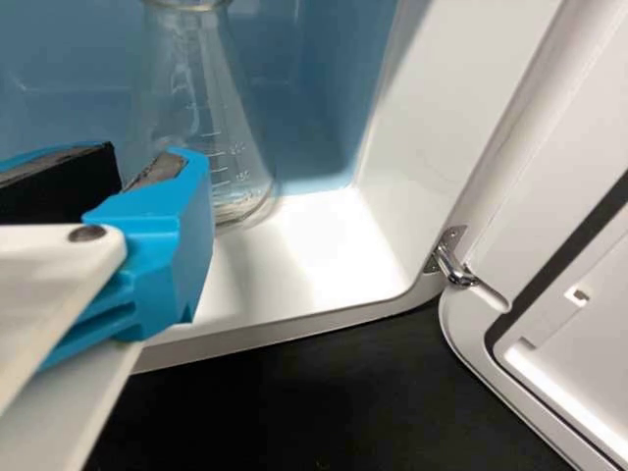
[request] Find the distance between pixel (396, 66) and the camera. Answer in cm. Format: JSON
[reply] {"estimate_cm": 19.9}
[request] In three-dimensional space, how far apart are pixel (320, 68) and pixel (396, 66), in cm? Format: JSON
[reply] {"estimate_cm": 9.8}
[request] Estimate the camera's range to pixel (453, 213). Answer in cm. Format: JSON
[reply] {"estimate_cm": 18.0}
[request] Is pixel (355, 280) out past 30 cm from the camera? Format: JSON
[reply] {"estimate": false}
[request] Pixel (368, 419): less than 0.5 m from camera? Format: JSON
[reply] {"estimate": true}
